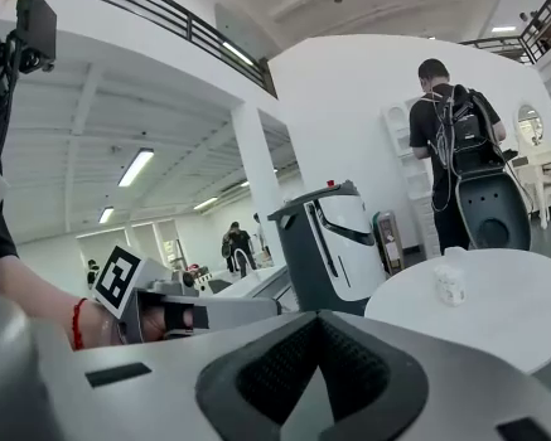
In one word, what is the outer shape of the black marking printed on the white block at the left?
Square
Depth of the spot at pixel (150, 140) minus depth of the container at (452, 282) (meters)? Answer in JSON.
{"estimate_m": 2.28}
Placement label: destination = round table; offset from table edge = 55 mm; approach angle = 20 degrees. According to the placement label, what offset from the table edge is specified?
The specified offset from the table edge is 55 mm.
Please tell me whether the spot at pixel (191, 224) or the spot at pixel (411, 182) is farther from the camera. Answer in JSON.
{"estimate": "spot at pixel (191, 224)"}
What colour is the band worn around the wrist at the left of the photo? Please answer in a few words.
The band is red.
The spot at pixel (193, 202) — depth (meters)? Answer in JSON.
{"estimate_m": 5.90}
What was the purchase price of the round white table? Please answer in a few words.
The photo cannot tell.
